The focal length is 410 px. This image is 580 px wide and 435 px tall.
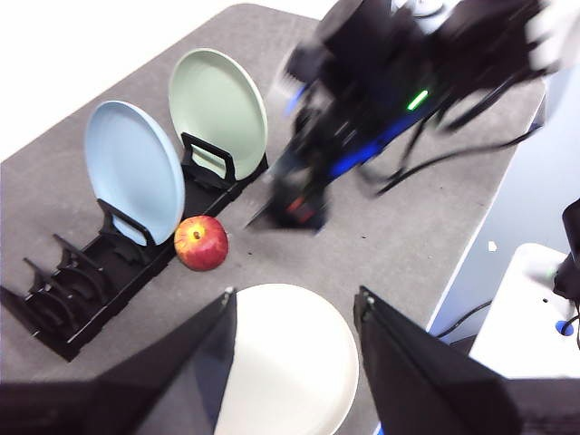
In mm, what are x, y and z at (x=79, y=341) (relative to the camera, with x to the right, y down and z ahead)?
(-271, 154, 516)

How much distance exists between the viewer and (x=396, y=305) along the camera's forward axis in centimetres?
52.8

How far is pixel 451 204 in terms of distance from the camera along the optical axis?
2.055 ft

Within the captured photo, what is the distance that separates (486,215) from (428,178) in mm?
105

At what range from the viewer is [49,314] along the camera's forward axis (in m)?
0.521

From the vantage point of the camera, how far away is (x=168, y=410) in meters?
0.079

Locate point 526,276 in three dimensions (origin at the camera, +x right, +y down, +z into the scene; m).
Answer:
(0.293, 0.075, 0.530)

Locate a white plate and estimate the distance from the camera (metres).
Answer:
[285,358], 0.491 metres

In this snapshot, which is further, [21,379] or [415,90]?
[21,379]

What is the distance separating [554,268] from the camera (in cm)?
53.4

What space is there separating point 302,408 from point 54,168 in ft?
1.982

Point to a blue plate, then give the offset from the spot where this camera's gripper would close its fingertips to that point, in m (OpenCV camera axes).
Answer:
(135,172), offset (-0.223, -0.090, 0.439)

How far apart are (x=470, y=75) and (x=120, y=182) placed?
0.466 m

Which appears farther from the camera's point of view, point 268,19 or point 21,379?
point 268,19

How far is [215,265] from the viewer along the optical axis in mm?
567

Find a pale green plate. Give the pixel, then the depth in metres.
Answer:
[217, 103], 0.641 metres

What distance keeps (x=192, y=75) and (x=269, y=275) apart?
328 mm

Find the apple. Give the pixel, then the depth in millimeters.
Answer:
[201,244], 536 millimeters

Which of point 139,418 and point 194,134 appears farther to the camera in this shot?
point 194,134

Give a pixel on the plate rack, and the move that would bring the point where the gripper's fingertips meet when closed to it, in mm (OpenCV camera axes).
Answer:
(82, 290), offset (-285, 69, 417)

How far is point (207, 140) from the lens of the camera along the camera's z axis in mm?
673

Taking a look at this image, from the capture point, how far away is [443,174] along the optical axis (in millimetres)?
665
